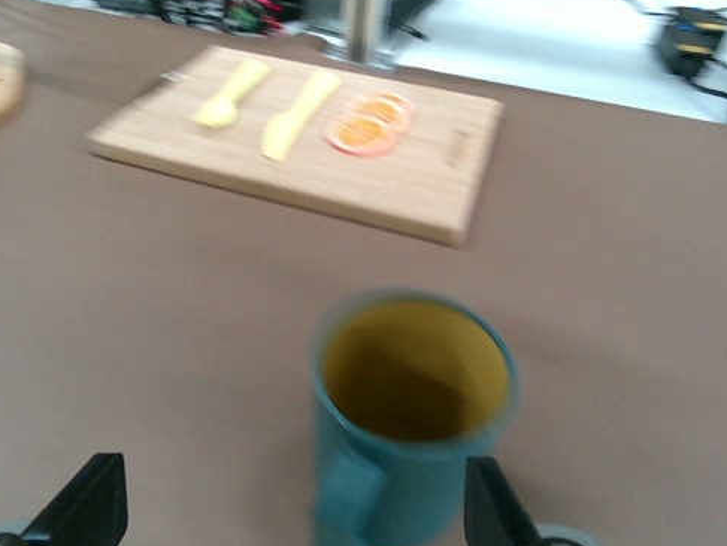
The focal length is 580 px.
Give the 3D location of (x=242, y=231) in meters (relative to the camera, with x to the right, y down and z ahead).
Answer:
(-0.093, -0.031, 0.439)

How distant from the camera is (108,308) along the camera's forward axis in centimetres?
36.9

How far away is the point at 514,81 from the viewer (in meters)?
0.710

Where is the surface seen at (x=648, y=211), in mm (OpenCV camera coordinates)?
(243, -53, 505)

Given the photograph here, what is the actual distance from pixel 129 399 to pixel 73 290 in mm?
104

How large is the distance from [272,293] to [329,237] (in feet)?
0.241

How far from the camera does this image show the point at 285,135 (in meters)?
0.517

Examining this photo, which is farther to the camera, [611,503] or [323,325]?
[323,325]

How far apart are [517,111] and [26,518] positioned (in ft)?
1.867

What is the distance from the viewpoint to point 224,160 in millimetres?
484

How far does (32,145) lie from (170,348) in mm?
291

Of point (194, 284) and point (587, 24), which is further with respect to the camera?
point (587, 24)

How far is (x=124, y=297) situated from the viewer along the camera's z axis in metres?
0.377

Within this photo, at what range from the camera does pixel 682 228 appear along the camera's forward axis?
490 mm

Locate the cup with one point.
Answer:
[408, 419]

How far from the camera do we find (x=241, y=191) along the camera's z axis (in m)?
0.476

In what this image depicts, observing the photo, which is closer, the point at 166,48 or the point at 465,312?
the point at 465,312

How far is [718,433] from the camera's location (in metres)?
0.339
